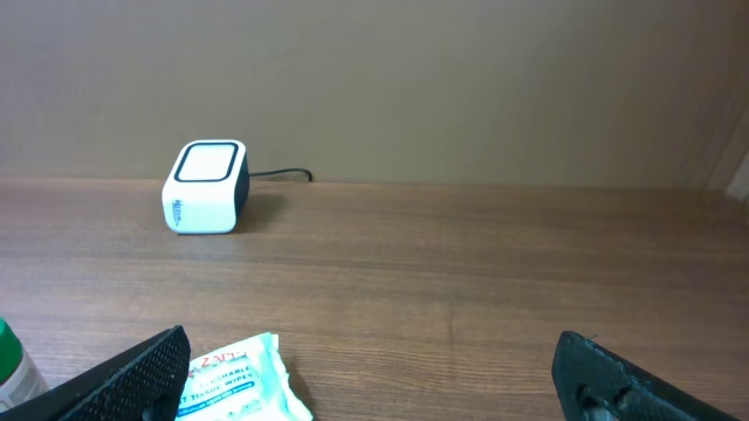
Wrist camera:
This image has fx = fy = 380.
**How far should the end effector advance along its axis to be level with the teal packet?**
The teal packet: 10 cm.

**Must the end effector translate rightward to align with the teal packet? Write 1 for yes and 0 for no.**
0

